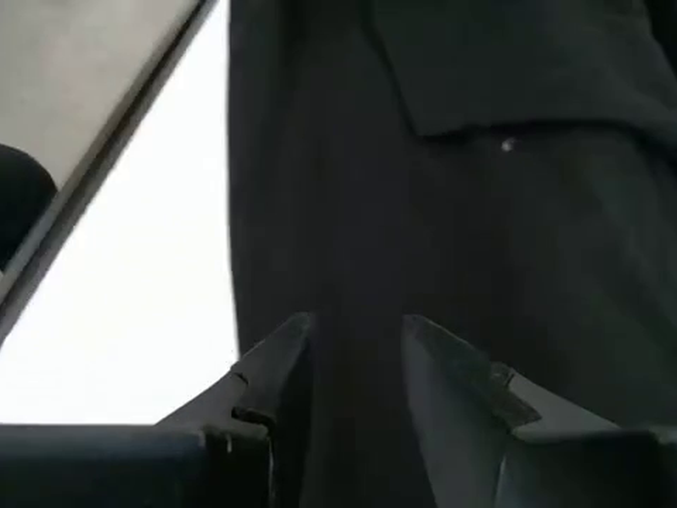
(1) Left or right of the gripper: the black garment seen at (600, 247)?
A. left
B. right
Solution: B. right
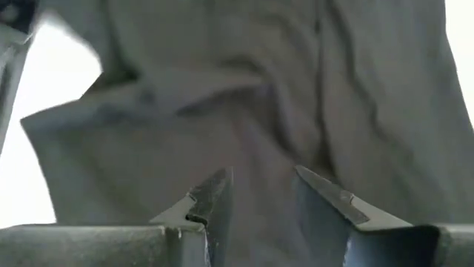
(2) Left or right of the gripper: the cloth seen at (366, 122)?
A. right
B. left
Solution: A. right
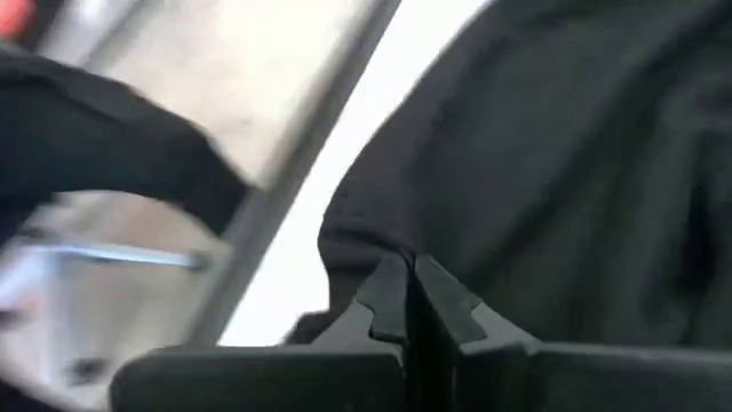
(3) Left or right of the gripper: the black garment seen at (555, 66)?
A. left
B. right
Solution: B. right
